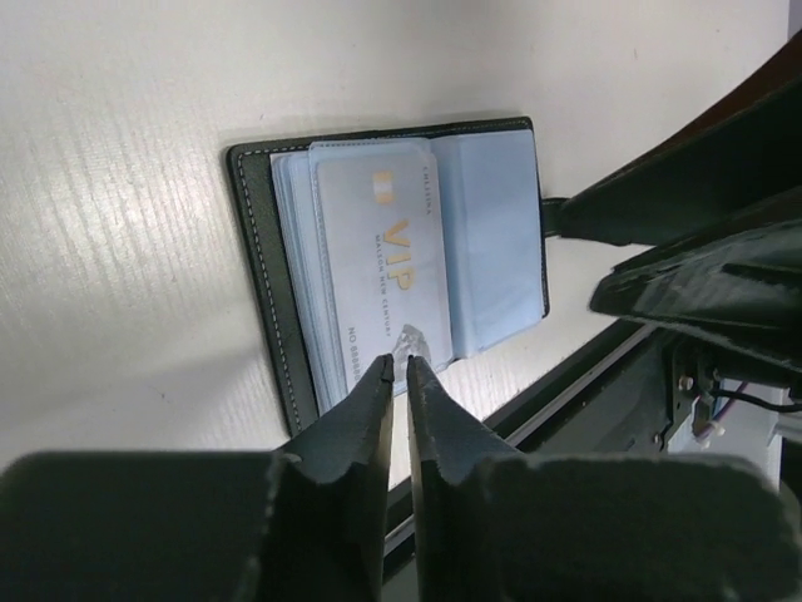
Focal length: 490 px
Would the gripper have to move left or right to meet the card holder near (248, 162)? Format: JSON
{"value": "left"}
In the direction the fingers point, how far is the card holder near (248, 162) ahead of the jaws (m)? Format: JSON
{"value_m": 0.046}
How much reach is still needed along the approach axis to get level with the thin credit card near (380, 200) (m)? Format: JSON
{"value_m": 0.060}
